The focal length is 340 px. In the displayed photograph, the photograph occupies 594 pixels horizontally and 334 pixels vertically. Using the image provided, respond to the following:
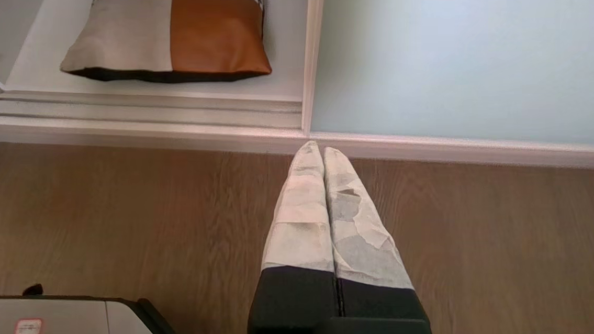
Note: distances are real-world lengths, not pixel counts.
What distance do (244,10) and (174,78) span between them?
0.700 ft

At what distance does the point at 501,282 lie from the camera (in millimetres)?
751

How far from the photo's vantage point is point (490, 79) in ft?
1.902

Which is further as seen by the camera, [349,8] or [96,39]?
[96,39]

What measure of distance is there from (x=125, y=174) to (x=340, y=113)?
52.0 cm

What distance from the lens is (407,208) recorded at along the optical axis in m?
0.794

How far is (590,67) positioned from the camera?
0.556 metres

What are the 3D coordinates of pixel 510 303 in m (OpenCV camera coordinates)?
(0.467, 0.298, 0.736)

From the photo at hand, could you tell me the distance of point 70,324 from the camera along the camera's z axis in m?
0.426

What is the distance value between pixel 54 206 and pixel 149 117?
296 mm

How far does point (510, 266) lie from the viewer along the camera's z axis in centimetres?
76.6

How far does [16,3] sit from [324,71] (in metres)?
0.794

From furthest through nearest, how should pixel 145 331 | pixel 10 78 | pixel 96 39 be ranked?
pixel 10 78
pixel 96 39
pixel 145 331

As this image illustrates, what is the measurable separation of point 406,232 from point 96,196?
2.360ft

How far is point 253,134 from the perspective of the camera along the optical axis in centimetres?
76.0

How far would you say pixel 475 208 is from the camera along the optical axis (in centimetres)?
81.1

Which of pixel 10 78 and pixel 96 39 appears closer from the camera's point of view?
pixel 96 39

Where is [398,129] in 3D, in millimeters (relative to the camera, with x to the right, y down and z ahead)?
(218, -80, 733)

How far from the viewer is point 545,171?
0.868 meters

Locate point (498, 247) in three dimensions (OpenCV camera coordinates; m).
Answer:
(0.465, 0.187, 0.780)

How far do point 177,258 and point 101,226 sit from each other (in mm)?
191

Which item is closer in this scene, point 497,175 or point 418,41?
point 418,41

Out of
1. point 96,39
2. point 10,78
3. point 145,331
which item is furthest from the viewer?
point 10,78
